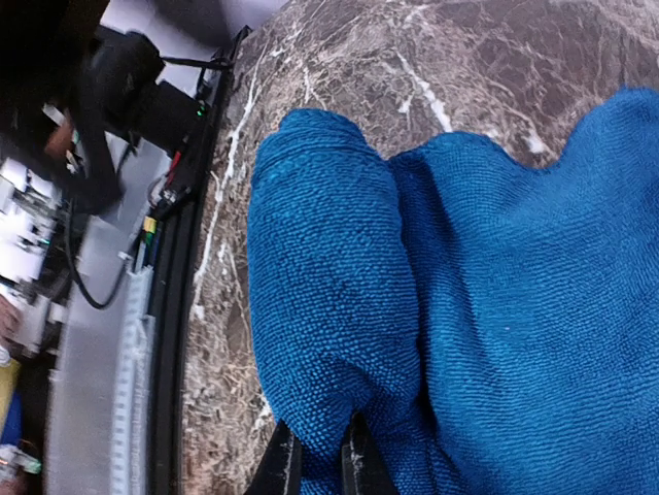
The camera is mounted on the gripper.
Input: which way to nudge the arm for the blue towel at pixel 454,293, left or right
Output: right
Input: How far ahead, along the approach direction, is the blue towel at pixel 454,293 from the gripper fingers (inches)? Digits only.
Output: 0.7
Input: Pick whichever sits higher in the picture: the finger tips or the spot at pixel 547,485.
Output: the finger tips
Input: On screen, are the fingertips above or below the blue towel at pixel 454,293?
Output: below
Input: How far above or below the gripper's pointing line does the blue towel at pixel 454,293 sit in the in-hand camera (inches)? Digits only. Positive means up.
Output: 1.4
